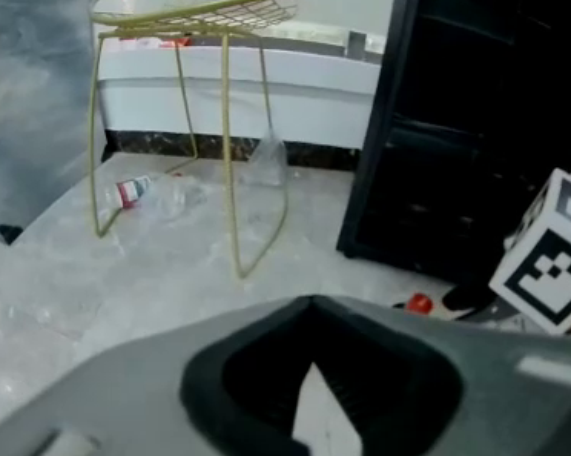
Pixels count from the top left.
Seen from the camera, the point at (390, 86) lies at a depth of twenty-seven centimetres.
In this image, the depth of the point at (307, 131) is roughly seventy-one centimetres.
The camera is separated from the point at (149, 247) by forty-eight centimetres.
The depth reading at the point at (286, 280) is forty-six centimetres.
